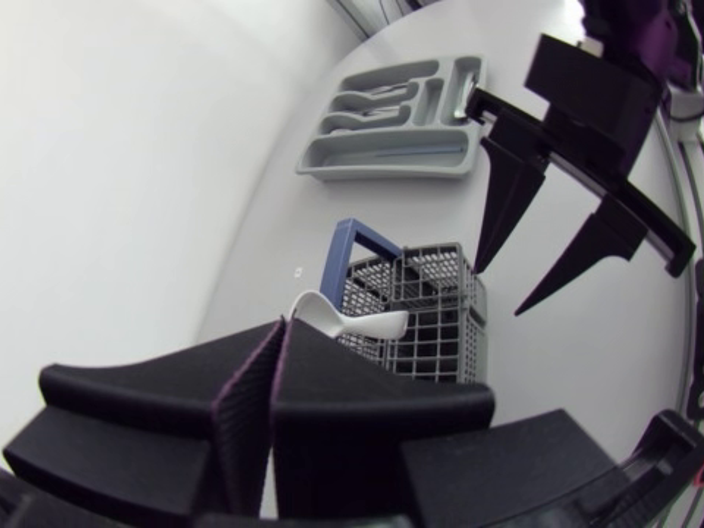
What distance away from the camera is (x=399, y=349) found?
0.993ft

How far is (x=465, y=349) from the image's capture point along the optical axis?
10.81 inches

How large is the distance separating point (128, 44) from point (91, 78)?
0.13 meters

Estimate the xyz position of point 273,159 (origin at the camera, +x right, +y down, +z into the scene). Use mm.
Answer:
(-209, -284, 851)

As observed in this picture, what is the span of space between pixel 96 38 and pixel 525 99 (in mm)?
892

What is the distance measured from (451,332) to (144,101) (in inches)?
29.87

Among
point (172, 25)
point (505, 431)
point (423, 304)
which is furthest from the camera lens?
point (172, 25)

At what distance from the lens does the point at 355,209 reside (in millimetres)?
586

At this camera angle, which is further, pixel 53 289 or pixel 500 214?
pixel 53 289

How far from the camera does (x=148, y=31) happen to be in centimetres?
54.7

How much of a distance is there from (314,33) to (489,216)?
45.59 inches

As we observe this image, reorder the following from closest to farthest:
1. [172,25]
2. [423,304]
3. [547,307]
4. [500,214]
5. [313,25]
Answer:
[500,214] → [423,304] → [547,307] → [172,25] → [313,25]

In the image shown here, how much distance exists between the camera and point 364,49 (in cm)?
82.7

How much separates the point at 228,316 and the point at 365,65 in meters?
0.73

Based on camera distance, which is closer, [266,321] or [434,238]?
[434,238]

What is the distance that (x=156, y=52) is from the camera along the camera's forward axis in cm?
57.6

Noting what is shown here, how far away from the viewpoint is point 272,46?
85.0cm

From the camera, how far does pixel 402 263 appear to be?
0.34m

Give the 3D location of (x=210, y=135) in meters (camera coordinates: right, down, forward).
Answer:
(-0.347, -0.320, 0.730)

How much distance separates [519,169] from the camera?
0.16 metres

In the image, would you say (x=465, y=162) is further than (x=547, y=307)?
Yes

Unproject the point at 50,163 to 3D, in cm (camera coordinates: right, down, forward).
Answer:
(-58.9, -19.1, 43.2)

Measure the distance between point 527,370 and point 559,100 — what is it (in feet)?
1.01
